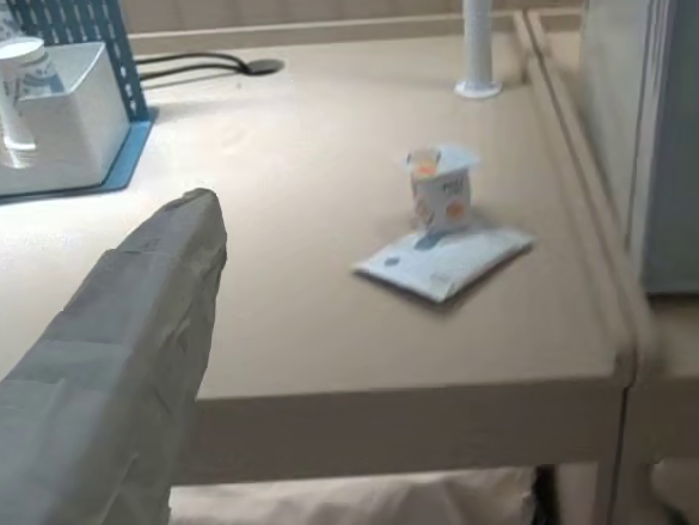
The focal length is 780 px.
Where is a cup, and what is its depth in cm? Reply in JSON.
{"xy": [437, 164], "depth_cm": 66.3}
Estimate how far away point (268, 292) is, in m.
0.631
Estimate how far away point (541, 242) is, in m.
0.671
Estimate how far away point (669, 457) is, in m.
0.602
